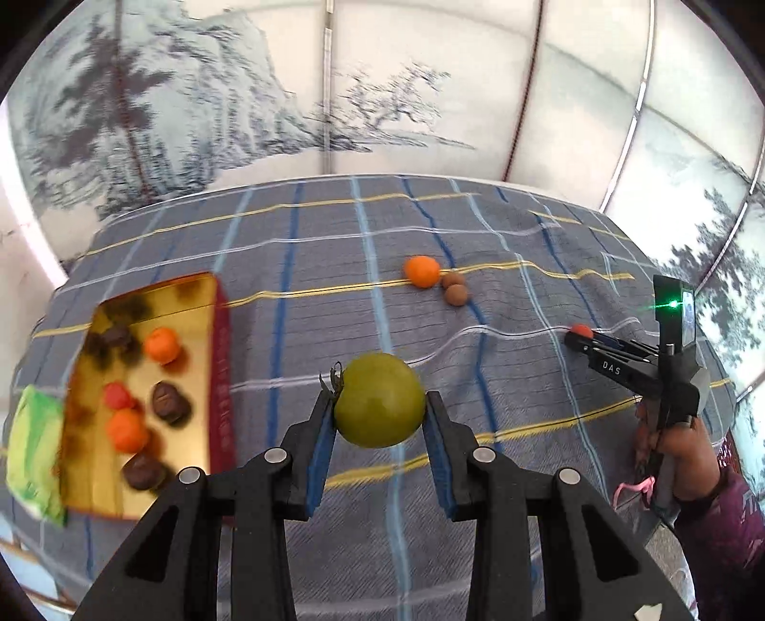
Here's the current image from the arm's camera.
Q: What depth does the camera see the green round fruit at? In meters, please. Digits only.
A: 0.096
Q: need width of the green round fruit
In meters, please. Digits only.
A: 0.031
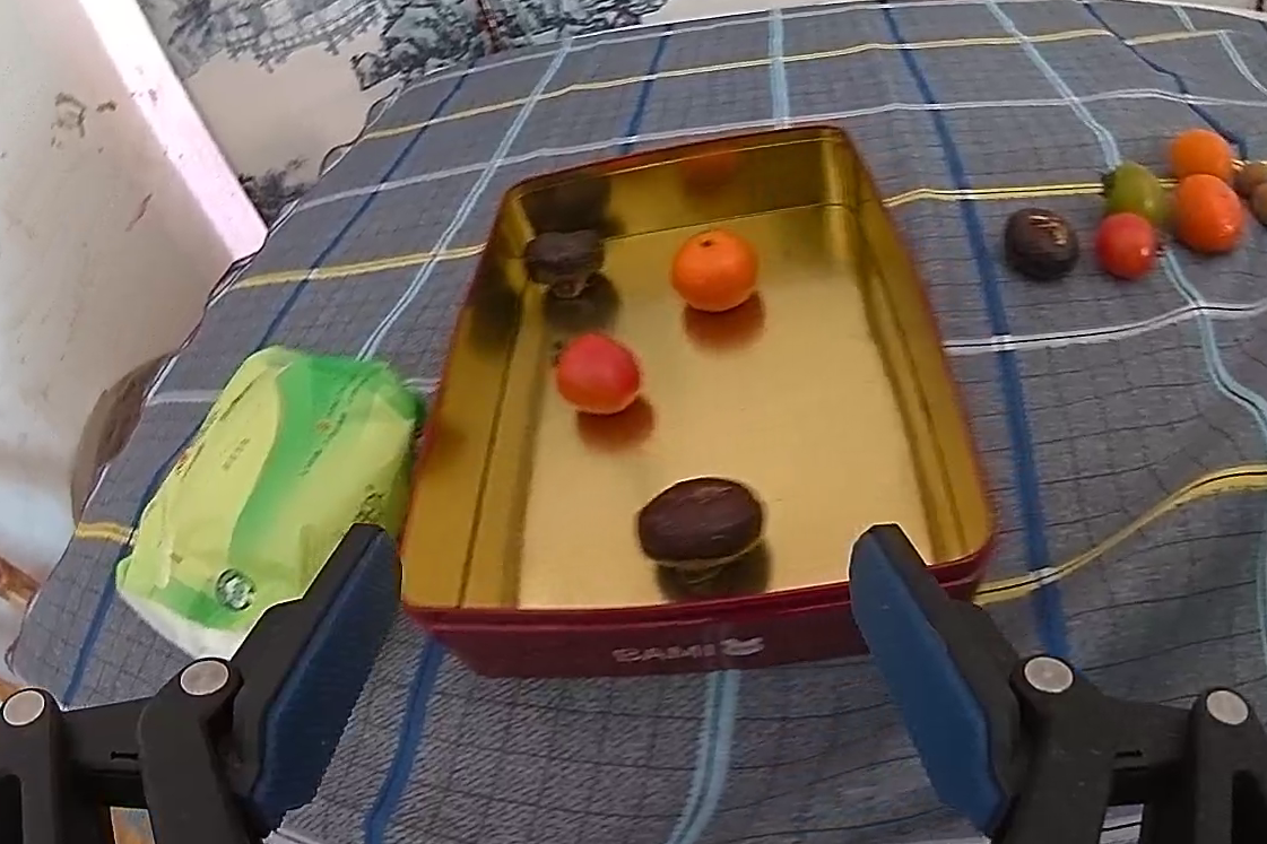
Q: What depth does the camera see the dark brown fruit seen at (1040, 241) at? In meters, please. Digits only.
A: 0.271
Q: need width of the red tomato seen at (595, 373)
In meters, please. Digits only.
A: 0.034
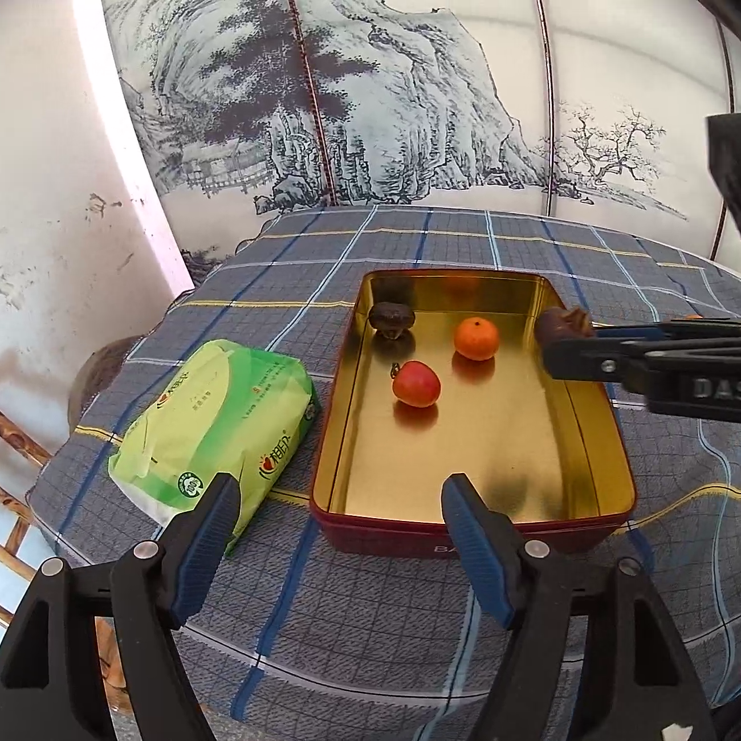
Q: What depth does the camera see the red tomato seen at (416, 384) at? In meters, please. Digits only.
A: 0.238
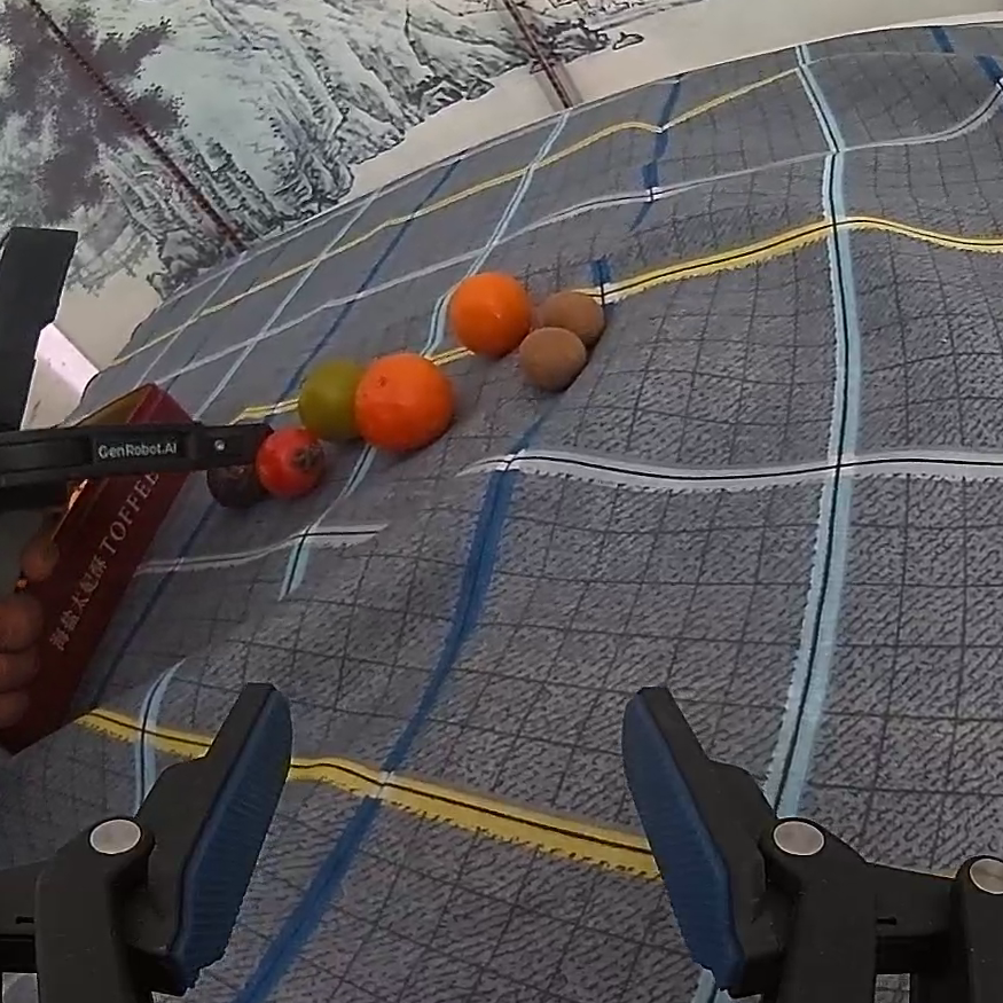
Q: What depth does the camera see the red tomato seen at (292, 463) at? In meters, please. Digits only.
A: 0.300
